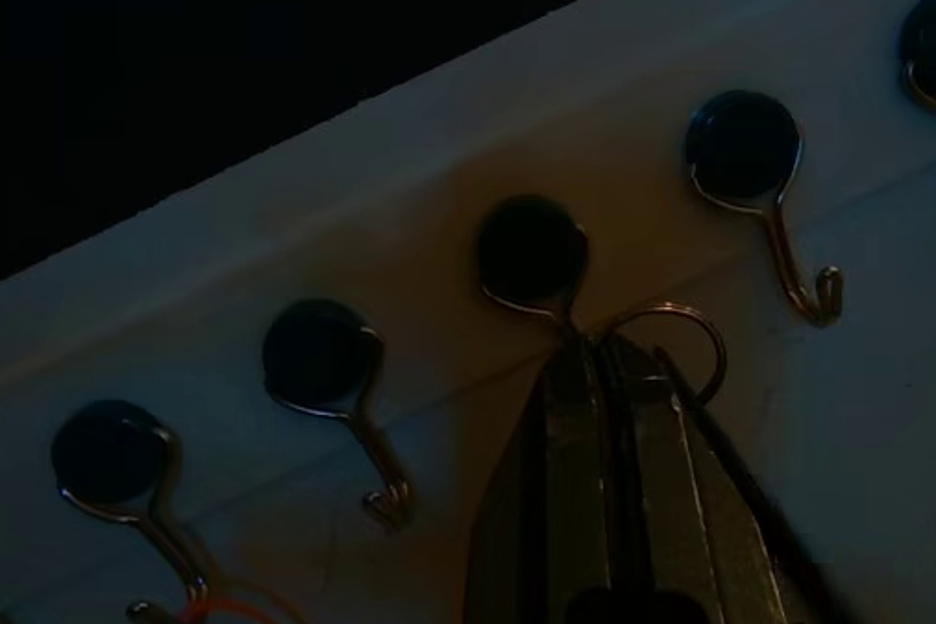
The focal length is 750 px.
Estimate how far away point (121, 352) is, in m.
0.123
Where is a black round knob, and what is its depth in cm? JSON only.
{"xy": [108, 452], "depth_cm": 12.4}
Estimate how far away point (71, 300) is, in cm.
12.3
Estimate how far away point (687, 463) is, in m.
0.079
